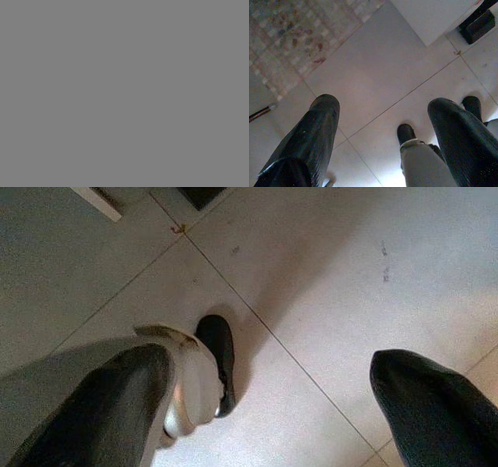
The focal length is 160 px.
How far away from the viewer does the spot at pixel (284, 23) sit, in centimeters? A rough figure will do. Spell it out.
sixty-six centimetres
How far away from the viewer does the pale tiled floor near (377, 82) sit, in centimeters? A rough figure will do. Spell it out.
sixty-four centimetres
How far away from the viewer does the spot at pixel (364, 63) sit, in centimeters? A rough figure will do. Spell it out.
sixty-five centimetres
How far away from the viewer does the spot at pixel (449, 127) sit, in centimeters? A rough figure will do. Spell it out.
eight centimetres
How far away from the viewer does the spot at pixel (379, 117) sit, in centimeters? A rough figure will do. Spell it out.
sixty-four centimetres
